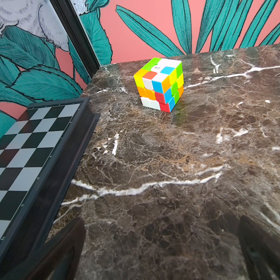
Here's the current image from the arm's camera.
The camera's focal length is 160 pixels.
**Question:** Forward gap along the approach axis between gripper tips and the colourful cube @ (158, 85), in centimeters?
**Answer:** ~16.8 cm.

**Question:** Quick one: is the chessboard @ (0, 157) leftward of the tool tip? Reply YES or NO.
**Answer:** YES.

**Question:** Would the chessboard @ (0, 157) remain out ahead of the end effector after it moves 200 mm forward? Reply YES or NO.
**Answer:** NO.

